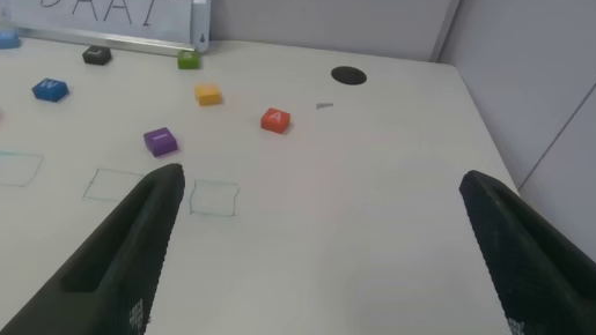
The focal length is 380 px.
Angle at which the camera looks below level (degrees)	42
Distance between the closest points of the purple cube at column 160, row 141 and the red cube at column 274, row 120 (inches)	4.4
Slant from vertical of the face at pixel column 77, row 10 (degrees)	28
